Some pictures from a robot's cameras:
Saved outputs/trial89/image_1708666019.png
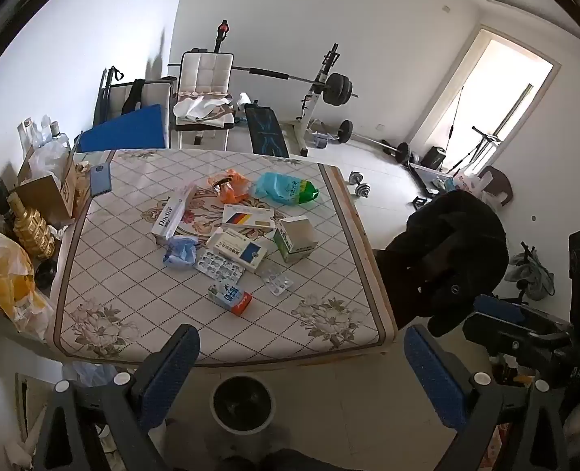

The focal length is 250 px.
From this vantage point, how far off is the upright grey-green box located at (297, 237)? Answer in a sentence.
In camera coordinates, the upright grey-green box located at (297, 237) has a depth of 60.4 centimetres.
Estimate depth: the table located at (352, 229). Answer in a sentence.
The photo places the table located at (352, 229) at a depth of 79.0 centimetres.
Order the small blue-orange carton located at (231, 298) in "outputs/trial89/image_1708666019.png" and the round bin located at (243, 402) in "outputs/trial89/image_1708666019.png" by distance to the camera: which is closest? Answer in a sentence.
Measured from the camera, the closer of the small blue-orange carton located at (231, 298) in "outputs/trial89/image_1708666019.png" and the round bin located at (243, 402) in "outputs/trial89/image_1708666019.png" is the small blue-orange carton.
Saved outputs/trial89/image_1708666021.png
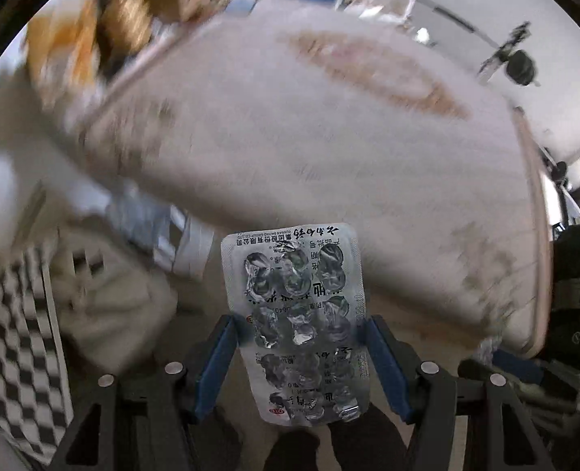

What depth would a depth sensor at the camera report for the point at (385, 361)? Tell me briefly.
The point at (385, 361) sits 8.0 centimetres from the camera.
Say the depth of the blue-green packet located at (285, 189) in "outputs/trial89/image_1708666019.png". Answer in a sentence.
The range from the camera to the blue-green packet located at (285, 189) in "outputs/trial89/image_1708666019.png" is 76.6 centimetres.
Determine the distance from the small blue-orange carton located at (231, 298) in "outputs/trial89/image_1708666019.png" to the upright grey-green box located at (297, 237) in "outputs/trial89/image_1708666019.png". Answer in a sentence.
Measured in 3D, the distance from the small blue-orange carton located at (231, 298) in "outputs/trial89/image_1708666019.png" to the upright grey-green box located at (297, 237) in "outputs/trial89/image_1708666019.png" is 21.3 centimetres.
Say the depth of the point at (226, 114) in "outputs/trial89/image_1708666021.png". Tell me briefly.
The point at (226, 114) in "outputs/trial89/image_1708666021.png" sits 29.9 centimetres from the camera.
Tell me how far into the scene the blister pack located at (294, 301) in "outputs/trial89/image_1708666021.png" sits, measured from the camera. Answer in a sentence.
The camera depth at the blister pack located at (294, 301) in "outputs/trial89/image_1708666021.png" is 11.6 centimetres.
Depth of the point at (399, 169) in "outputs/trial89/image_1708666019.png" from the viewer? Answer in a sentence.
The range from the camera to the point at (399, 169) in "outputs/trial89/image_1708666019.png" is 289.3 centimetres.
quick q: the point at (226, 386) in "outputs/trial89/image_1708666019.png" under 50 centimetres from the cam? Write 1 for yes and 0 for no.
0
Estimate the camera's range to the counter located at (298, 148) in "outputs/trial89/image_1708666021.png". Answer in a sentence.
The z-distance from the camera to the counter located at (298, 148) in "outputs/trial89/image_1708666021.png" is 28.9 centimetres.
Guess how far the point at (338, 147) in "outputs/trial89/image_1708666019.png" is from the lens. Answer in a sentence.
From where the picture was taken, the point at (338, 147) in "outputs/trial89/image_1708666019.png" is about 269.6 centimetres away.
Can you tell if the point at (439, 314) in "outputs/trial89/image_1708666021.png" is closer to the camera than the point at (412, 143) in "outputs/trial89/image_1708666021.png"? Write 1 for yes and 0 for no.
1
